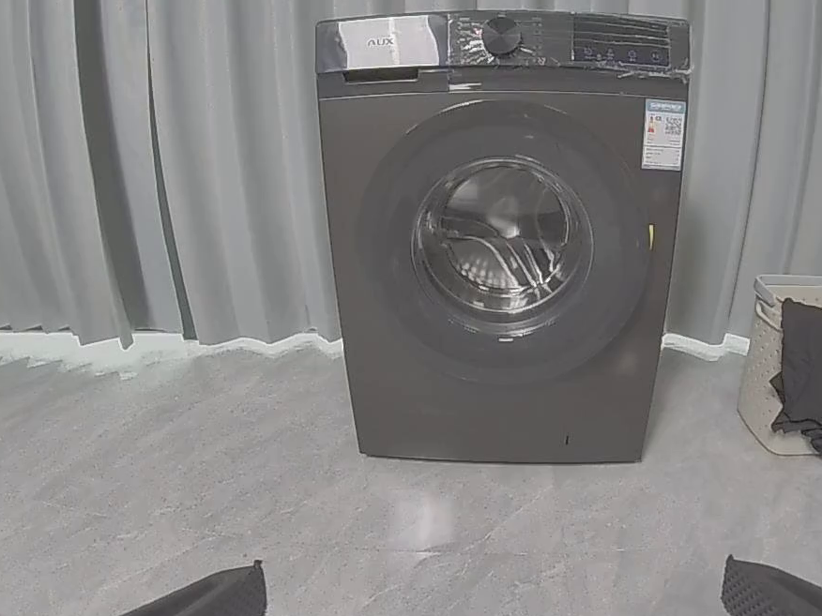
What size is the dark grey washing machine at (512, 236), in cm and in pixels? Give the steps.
Real size ≈ 58.0 cm
Edges: (330, 233), (673, 239)
Apparent size = √((673 - 330)² + (239 - 233)²) = 343 px
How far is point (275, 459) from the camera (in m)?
1.00
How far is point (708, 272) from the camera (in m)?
1.39
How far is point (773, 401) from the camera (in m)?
0.95
